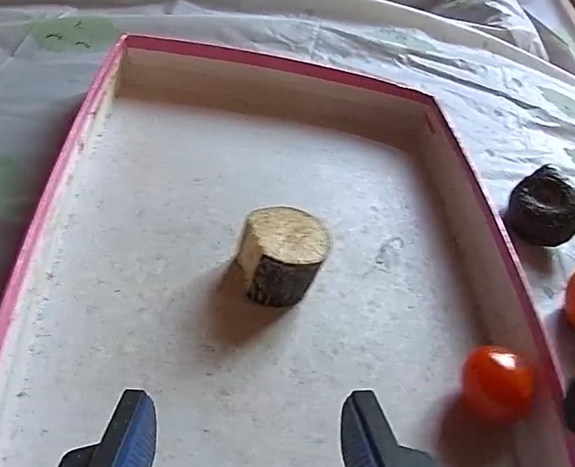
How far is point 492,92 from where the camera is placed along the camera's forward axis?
40.1 cm

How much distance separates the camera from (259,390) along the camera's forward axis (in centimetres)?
17.6

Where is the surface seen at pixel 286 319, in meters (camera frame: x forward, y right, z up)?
(0.200, 0.000, -0.033)

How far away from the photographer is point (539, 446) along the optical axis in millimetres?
170

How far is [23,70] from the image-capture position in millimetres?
283

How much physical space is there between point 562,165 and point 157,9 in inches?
12.67

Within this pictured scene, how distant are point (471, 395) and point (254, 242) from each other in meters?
0.095

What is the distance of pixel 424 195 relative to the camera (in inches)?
11.05

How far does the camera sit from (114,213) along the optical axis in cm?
21.6

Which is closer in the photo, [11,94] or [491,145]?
[11,94]

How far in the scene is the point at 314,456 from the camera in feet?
0.534

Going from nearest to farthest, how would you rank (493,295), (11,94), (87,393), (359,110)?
(87,393)
(493,295)
(11,94)
(359,110)

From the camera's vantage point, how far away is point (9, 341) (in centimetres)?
14.1

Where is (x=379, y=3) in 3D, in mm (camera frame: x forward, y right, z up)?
(441, 84, 204)

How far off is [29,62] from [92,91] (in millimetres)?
103

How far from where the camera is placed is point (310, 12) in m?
0.410

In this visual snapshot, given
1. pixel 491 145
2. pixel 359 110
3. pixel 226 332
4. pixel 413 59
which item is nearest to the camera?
pixel 226 332

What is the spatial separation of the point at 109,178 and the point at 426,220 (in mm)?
155

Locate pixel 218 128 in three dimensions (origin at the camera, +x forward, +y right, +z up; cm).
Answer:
(27.7, -3.6, 5.6)

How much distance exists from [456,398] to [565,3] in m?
0.800

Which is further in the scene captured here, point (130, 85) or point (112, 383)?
point (130, 85)

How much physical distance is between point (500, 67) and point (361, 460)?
1.433 feet
